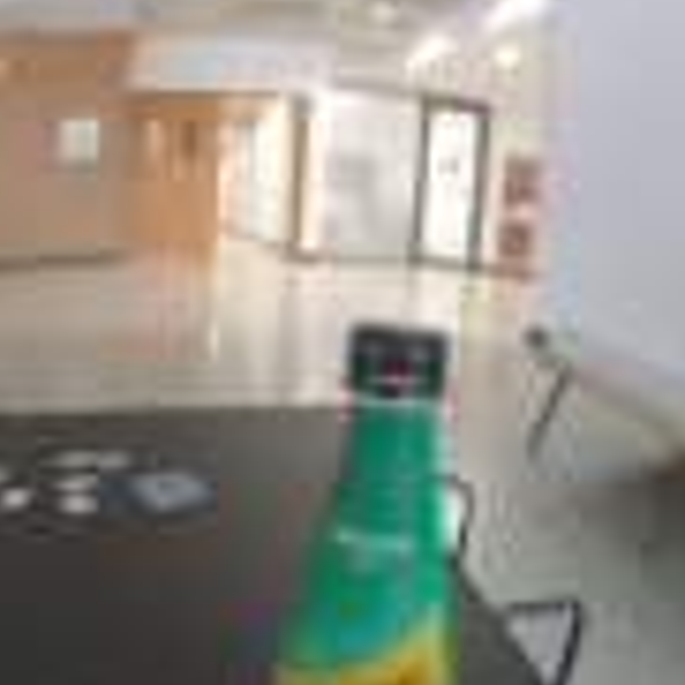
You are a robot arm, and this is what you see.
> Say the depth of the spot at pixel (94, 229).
718.2 cm.
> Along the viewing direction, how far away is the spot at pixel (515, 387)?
The depth is 279.7 cm.
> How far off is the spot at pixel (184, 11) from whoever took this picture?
About 649.5 cm.
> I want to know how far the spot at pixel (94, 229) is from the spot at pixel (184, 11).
~271.7 cm
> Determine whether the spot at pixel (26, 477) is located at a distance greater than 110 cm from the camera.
no
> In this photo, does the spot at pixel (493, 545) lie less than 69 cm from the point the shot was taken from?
no
